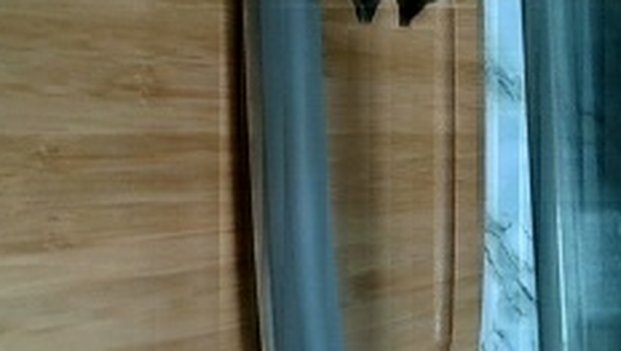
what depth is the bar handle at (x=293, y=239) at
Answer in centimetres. I'd estimate 17.6 centimetres.
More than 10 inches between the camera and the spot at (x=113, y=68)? No.
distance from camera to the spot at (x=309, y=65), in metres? The camera is 0.178 metres from the spot at (x=309, y=65).
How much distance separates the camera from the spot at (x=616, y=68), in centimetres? It's about 31.8 centimetres away.
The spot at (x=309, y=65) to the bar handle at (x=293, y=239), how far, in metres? I'd say 0.038 metres.
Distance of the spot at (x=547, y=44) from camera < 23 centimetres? No.
